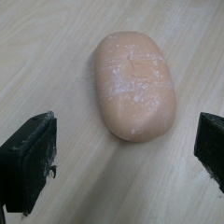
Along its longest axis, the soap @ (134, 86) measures 9 cm.
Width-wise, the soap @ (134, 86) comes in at 6 cm.
